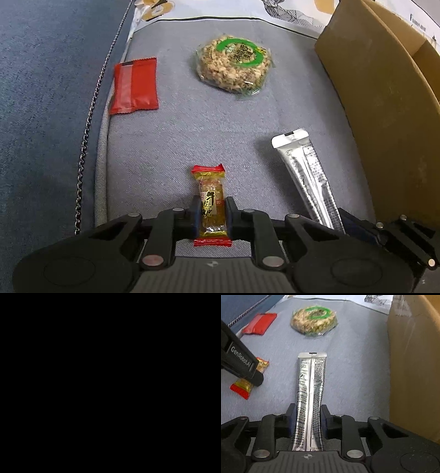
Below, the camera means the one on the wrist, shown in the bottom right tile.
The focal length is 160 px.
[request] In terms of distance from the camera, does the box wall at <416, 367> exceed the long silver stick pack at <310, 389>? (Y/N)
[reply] N
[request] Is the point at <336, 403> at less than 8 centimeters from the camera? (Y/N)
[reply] N
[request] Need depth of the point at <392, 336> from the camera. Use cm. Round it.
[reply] 26 centimeters
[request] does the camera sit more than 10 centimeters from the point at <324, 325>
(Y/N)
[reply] Y
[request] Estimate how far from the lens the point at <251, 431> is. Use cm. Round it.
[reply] 8 centimeters
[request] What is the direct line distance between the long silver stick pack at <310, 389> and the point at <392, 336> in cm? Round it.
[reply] 18 centimeters
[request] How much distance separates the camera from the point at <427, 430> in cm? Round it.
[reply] 9 centimeters
